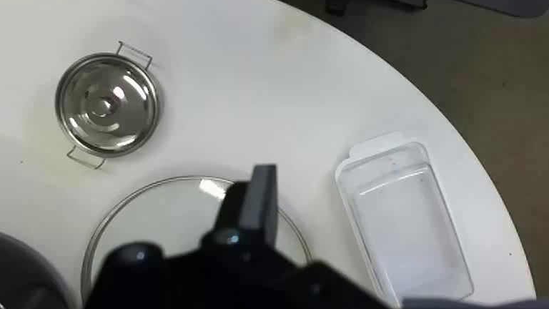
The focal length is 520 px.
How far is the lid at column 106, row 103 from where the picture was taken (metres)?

Close to 0.498 metres.

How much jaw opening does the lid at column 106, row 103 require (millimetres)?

Around 96 millimetres, I'd say.

